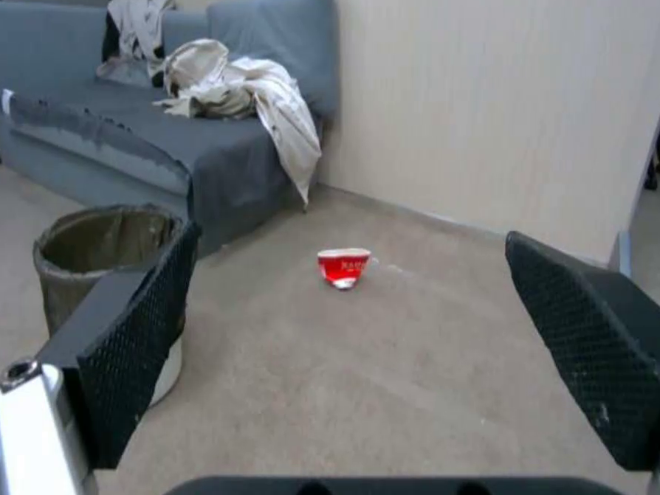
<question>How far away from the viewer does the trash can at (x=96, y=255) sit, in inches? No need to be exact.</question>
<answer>31 in</answer>
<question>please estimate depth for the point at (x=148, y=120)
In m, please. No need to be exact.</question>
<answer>1.26 m</answer>
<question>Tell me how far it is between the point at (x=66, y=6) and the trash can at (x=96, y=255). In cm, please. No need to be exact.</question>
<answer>157 cm</answer>
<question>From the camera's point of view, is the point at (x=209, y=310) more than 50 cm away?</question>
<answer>Yes</answer>
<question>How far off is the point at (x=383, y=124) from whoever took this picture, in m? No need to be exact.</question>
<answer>1.55 m</answer>
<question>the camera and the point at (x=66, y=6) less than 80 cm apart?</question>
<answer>No</answer>
